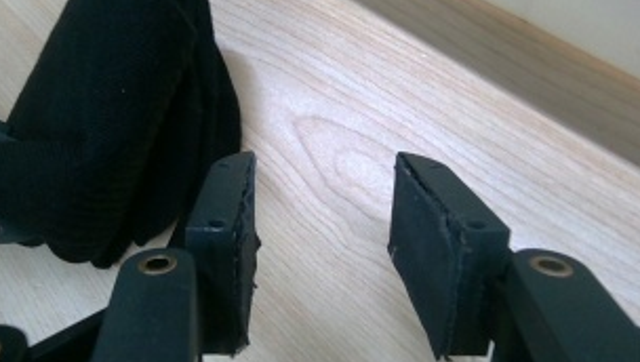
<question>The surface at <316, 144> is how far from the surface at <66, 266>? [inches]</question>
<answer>3.9 in</answer>
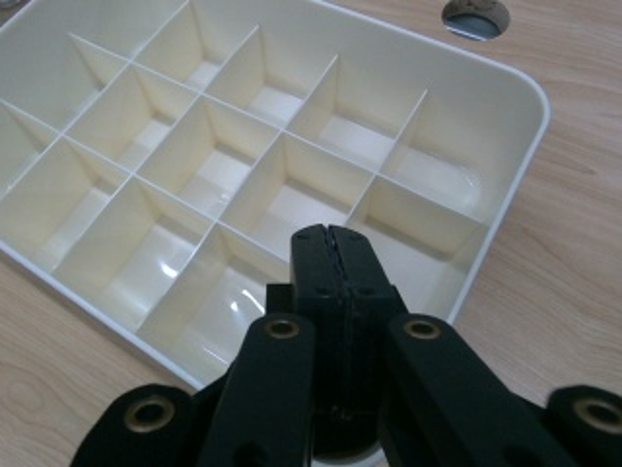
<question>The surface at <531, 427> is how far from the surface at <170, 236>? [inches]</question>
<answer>9.4 in</answer>
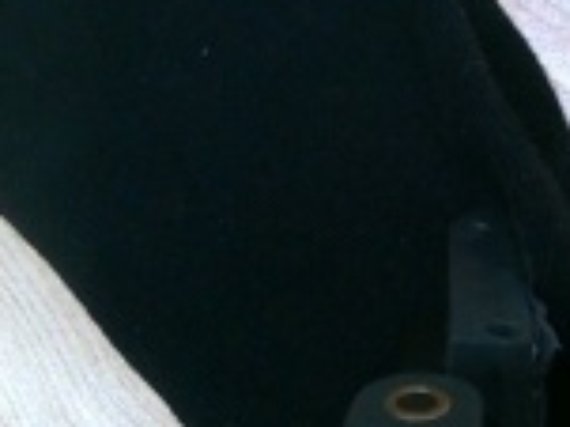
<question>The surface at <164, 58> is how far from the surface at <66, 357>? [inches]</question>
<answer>2.3 in</answer>
